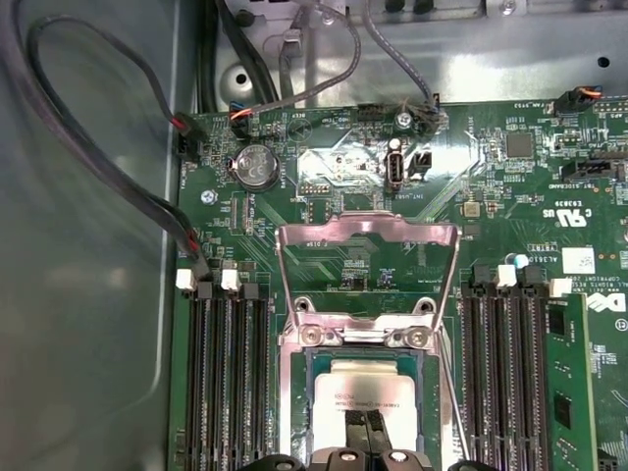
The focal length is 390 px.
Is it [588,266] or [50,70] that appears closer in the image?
[50,70]

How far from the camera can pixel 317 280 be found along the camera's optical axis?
0.592ft

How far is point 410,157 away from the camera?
0.599ft

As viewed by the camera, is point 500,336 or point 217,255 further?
point 217,255

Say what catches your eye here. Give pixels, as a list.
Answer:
- cpu cover (368, 235)

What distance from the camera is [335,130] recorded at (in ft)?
0.618

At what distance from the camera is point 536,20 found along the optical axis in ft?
0.652

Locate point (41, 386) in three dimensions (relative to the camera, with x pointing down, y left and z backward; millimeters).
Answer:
(42, 79, -111)

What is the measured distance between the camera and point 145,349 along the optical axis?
167 millimetres

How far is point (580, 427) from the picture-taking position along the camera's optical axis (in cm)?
13.8

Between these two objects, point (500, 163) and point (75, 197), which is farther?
point (500, 163)

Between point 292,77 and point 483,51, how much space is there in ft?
0.330

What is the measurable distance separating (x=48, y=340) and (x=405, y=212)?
145 mm

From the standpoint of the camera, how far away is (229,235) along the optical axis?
0.188 m

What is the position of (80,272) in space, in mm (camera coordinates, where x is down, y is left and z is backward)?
(11, 78, -128)

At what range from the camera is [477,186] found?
0.178 meters

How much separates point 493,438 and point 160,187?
0.184 m

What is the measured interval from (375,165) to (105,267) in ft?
0.402
